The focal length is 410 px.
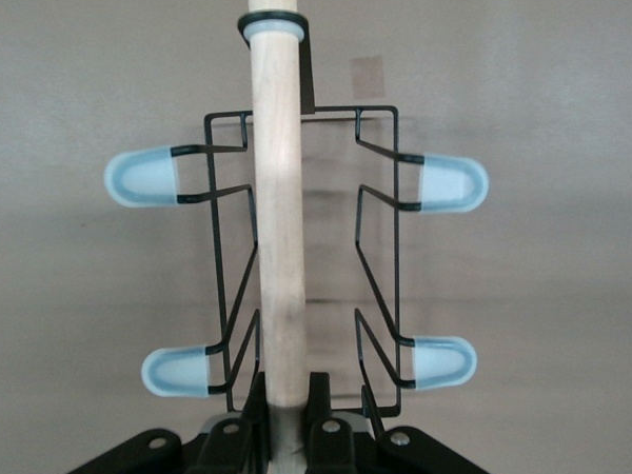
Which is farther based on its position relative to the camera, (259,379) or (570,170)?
(570,170)

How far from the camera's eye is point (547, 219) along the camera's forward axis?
317 mm

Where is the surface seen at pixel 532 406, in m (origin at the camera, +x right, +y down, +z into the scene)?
(0.186, 0.145, 0.344)

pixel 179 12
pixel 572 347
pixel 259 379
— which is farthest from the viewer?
pixel 572 347

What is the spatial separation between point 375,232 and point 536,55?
17.5 cm

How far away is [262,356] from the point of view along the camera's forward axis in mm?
347

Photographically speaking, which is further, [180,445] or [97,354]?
[97,354]

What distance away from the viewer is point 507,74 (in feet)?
0.983

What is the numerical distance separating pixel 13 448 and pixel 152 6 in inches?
15.59

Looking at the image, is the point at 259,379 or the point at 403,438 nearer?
the point at 403,438

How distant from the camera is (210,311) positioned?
1.108 feet

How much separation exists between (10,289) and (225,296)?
0.182m

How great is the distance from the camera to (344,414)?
133 mm

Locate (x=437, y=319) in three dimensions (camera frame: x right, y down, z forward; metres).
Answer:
(0.100, 0.068, 0.334)

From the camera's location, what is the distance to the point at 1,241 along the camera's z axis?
33.3 cm

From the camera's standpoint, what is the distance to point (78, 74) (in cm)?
30.9

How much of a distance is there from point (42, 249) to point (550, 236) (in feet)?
1.344

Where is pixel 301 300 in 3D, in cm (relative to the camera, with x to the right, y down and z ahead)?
(-0.5, 2.0, 13.1)

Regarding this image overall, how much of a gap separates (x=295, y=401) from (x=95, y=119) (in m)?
0.283

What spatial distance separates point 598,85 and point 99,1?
37.3 cm

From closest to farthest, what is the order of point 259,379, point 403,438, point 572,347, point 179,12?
point 403,438 < point 259,379 < point 179,12 < point 572,347

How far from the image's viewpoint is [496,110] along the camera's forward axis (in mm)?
304

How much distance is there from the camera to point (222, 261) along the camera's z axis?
13.01 inches
